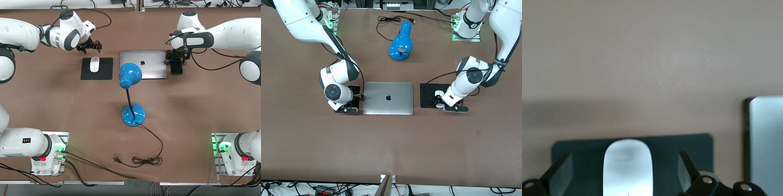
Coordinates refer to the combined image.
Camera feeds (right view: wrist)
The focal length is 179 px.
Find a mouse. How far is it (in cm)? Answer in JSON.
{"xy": [628, 168], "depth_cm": 20.3}
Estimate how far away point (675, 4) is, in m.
0.226
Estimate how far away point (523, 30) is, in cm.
20.4
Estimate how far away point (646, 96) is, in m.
0.225
